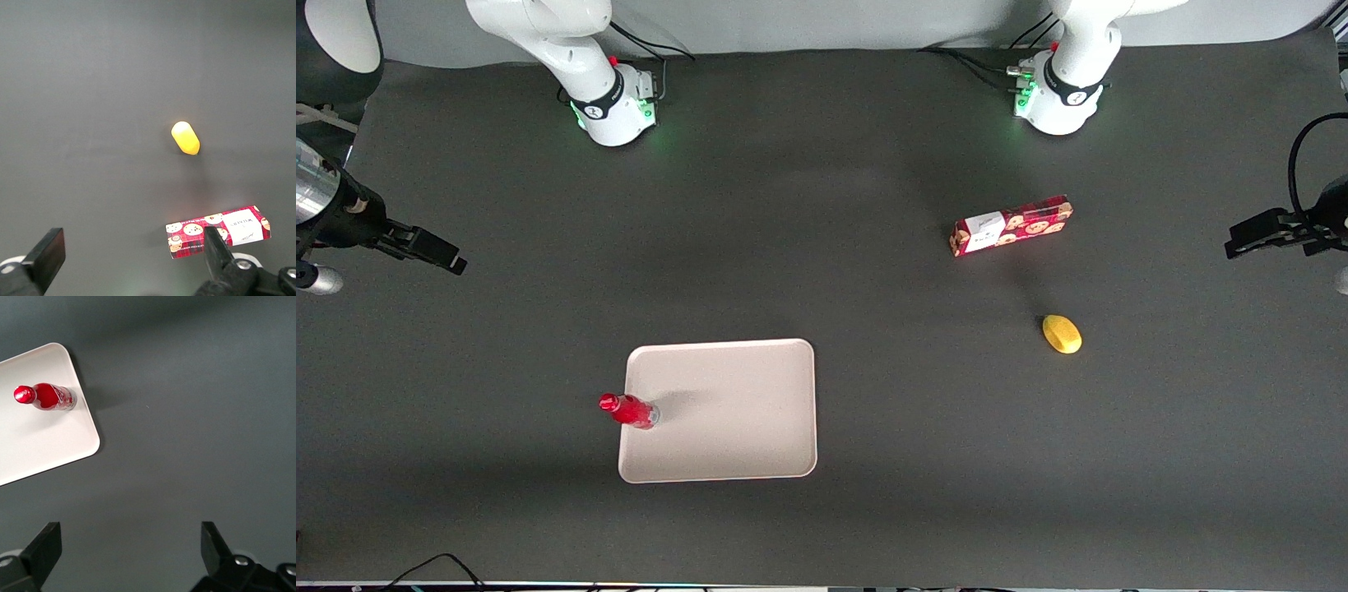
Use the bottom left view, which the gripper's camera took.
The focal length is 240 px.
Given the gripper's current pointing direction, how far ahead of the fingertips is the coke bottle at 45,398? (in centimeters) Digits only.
26.6
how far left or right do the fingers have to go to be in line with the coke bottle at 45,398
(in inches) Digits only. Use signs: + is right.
-6.3
